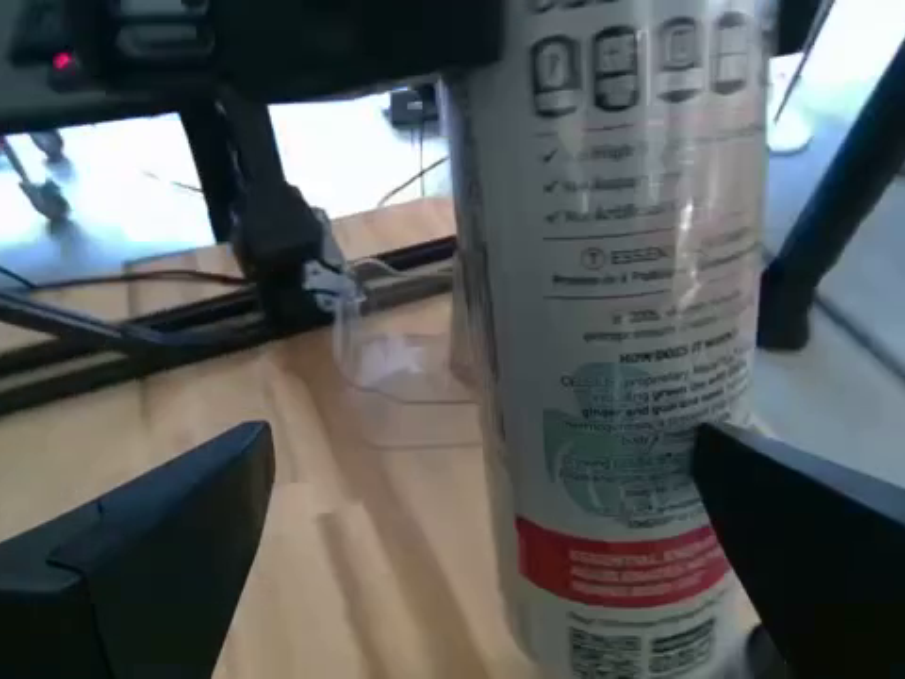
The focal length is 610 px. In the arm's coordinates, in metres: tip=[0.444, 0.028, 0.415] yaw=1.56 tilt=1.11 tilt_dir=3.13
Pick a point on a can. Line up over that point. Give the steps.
Can: pixel (608, 123)
Going straight down, the gripper lands at: (484, 499)
Error right in the image ≈ 0.015 m
Error up in the image ≈ 0.023 m
Image right, in the arm's axes = (cos(yaw), sin(yaw)) = (cos(1.56), sin(1.56)) = (0.011, 1.000)
Image up, in the arm's axes = (-sin(yaw), cos(yaw)) = (-1.000, 0.011)
Move = error right · image right + error up · image up = 0.015 · (0.011, 1.000) + 0.023 · (-1.000, 0.011) = (-0.023, 0.015) m
Goal = tip + move = (0.444, 0.028) + (-0.023, 0.015) = (0.421, 0.043) m
Distance to move = √((-0.023)² + 0.015²) = 0.027 m
Lined up already (within 0.02 m)? 0.027 ≥ 0.02, so no
